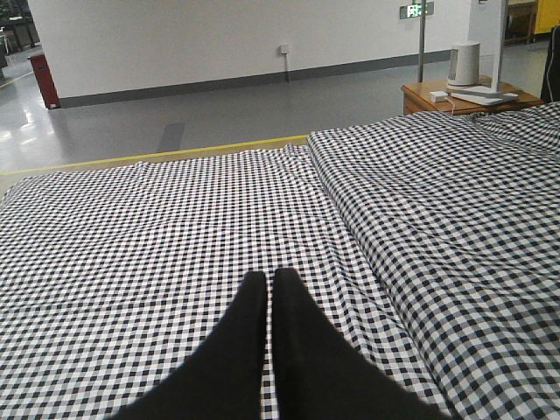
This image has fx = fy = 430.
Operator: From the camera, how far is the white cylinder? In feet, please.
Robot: 5.9 feet
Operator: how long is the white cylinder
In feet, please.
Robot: 0.6 feet
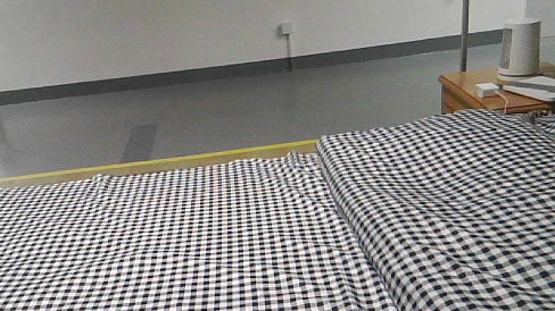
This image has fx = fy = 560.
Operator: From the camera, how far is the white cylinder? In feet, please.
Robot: 5.9 feet
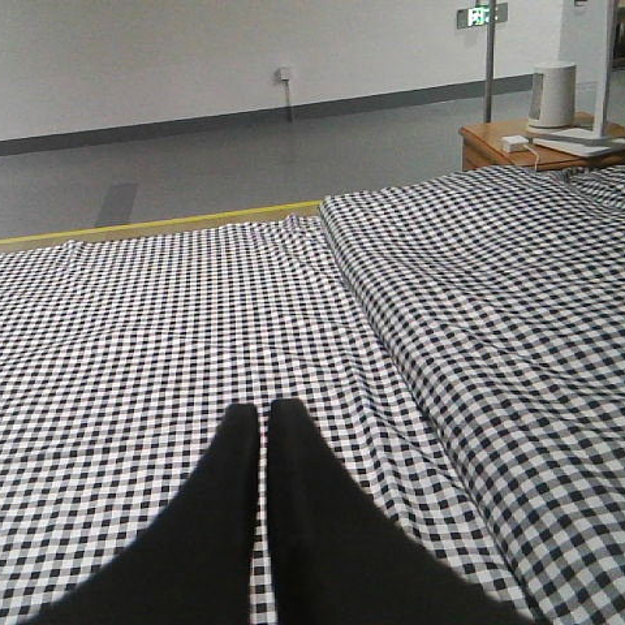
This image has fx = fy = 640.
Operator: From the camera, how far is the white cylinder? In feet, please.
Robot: 5.9 feet
